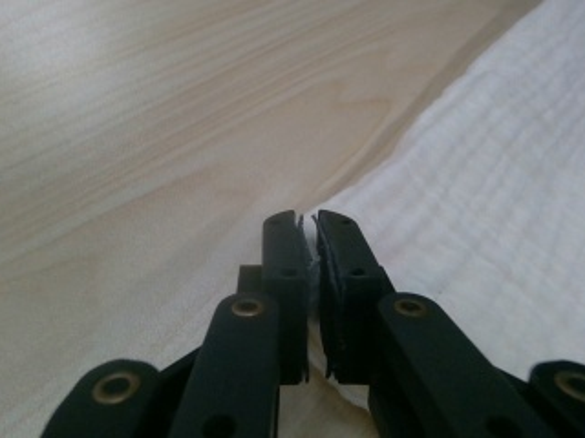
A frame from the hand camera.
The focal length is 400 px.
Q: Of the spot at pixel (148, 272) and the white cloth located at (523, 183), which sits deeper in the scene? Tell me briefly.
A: The farther one is the white cloth located at (523, 183).
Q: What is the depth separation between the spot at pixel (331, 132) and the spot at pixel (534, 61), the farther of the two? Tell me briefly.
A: I'd say 4.9 cm.
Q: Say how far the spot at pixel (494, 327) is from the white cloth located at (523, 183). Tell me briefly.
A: Estimated: 6.7 cm.
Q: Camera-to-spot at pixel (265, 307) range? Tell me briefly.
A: It's 7.0 cm away.
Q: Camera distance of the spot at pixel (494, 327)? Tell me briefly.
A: Roughly 12.9 cm.
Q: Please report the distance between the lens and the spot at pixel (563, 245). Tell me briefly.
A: Its depth is about 15.4 cm.
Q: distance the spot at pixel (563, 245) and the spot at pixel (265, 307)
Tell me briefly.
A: roughly 13.5 cm
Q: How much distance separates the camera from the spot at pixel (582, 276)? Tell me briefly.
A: Roughly 14.8 cm.
